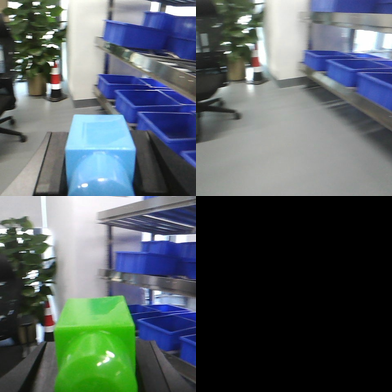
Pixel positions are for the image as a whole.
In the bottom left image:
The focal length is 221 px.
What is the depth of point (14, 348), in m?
1.70
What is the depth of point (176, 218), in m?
1.76
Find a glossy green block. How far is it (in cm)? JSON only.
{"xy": [94, 325], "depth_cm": 8.4}
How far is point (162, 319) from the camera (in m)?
2.04
